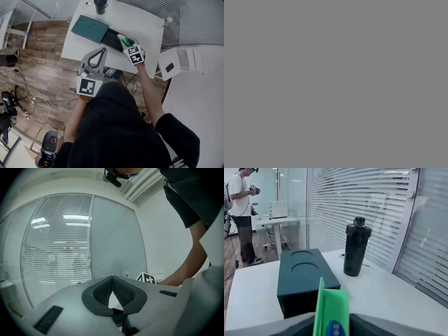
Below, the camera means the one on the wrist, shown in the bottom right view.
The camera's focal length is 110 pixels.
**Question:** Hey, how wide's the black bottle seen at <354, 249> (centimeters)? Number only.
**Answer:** 7.3

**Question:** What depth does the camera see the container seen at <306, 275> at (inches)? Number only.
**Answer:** 11.4

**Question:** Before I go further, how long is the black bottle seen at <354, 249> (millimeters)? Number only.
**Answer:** 219

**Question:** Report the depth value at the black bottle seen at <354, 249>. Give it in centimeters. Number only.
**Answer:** 35.8

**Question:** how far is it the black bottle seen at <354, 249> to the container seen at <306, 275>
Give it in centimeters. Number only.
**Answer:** 17.8

